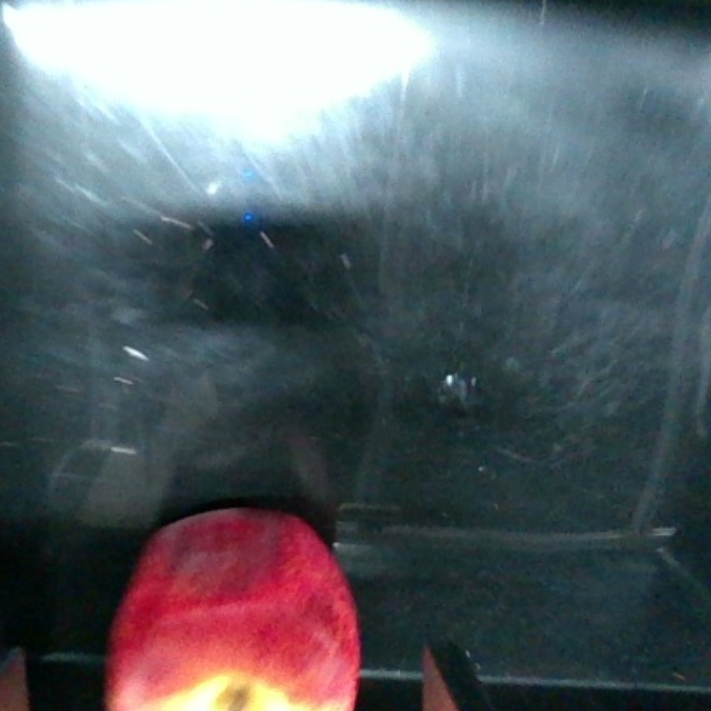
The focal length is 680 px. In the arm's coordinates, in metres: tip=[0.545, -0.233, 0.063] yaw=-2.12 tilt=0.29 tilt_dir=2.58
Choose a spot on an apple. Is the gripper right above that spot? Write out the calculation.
Apple: pixel (233, 680)
Where the gripper would land: (230, 648)
Error right in the picture ≈ 0.000 m
Error up in the picture ≈ -0.007 m
Picture right, in the arm's axes = (cos(yaw), sin(yaw)) = (cos(-2.12), sin(-2.12)) = (-0.522, -0.853)
Picture up, in the arm's axes = (-sin(yaw), cos(yaw)) = (0.853, -0.522)
Move = error right × picture right + error up × picture up = 0.000 × (-0.522, -0.853) + (-0.007) × (0.853, -0.522) = (-0.006, 0.004) m
Target = tip + move = (0.545, -0.233) + (-0.006, 0.004) = (0.539, -0.229) m
Distance to move = √((-0.006)² + 0.004²) = 0.007 m
Lined up (within 0.02 m)? 0.007 < 0.02, so yes
